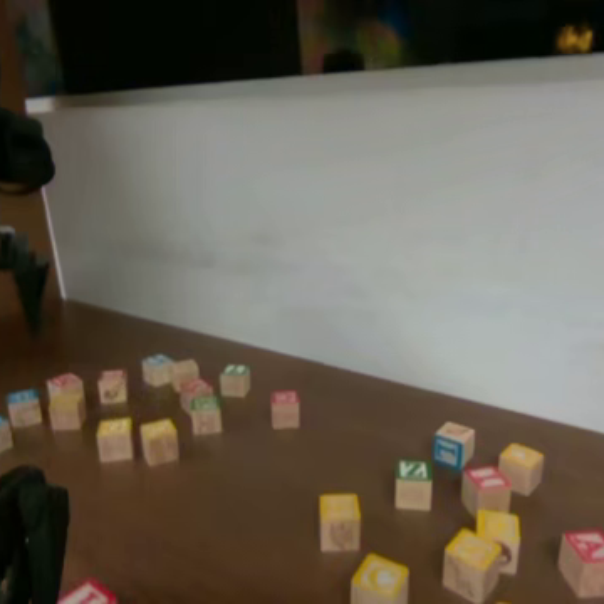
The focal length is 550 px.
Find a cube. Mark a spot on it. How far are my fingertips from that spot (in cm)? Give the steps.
Where the fingertips would meet: at (318, 500), depth ≈ 9.5 cm
Cube: at (341, 509), depth ≈ 43.0 cm
Ahead = object depth − fingertip depth = 43.0 − 9.5 = 33.5 cm
Right of the fingertips ≈ 1.8 cm
Down from the fingertips ≈ 13.0 cm
Distance = √(ahead² + right² + down²) = √(33.5² + 1.8² + 13.0²) = 36.0 cm
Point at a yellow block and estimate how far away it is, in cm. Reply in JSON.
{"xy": [475, 551], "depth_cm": 38.4}
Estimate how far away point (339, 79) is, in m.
0.668
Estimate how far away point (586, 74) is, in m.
0.522
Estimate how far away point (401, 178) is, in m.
0.659
